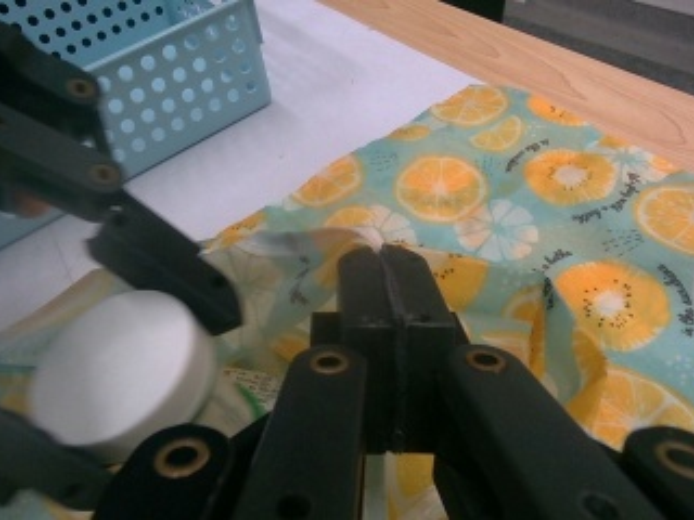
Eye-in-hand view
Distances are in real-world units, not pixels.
A straight line from the spot at x=510, y=141 to the spot at x=389, y=31 would be 21.3 cm long.
A string stretched from the spot at x=541, y=388 to the spot at x=144, y=24 would measure 50.0 cm.
Checking the spot at x=636, y=237 against the spot at x=669, y=63, the one with less depth is the spot at x=636, y=237.
In this image, the depth of the spot at x=541, y=388 is roughly 6.6 cm.
The spot at x=510, y=141 has a depth from the camera of 28.5 cm.
